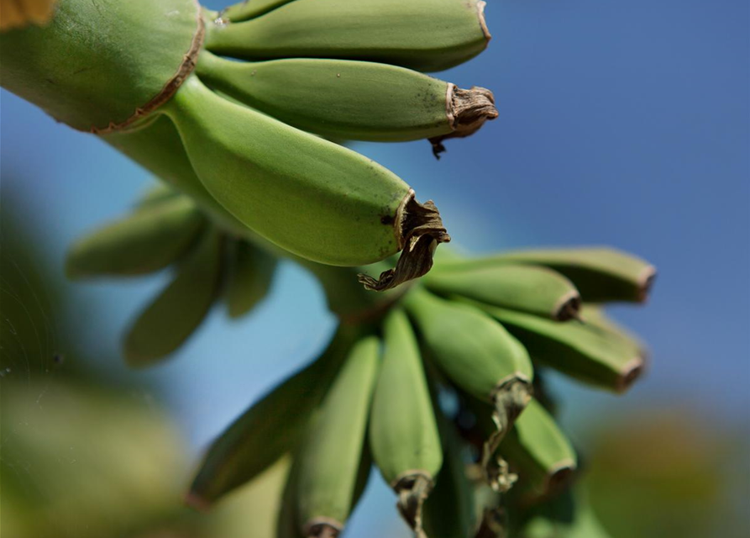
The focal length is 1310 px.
Question: If I'm looking through this camera, how far away is the dried flower remnant on banana tip at 411,244?
Answer: Maybe 44.6cm.

Question: is the banana bunch at 188,261 further away than 30cm from cam
Answer: yes

Question: I need to know which is nearer the camera, the unripe banana at 350,97 or the spot at 222,311.
Answer: That would be the unripe banana at 350,97.

Question: Along the viewing direction, how far away is the spot at 65,30?
Answer: It's about 47.9cm away.

